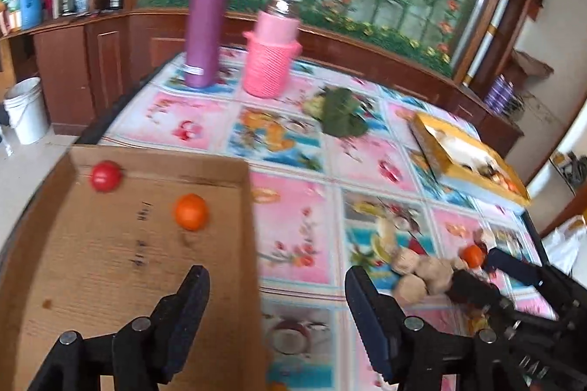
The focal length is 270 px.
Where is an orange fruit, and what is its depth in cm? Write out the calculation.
Pixel: (190, 210)
Edges: (191, 193), (191, 230)
Apparent size = 230 − 193 = 37 px
True size ≈ 3.2 cm
Depth = focal length × true size / apparent size = 270 × 3.2 / 37 = 23.4 cm
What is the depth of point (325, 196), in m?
0.31
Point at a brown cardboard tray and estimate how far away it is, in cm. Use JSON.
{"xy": [72, 272], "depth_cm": 17.3}
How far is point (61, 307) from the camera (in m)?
0.15
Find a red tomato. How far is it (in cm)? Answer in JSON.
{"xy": [106, 174], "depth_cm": 22.6}
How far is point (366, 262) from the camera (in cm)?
25.8
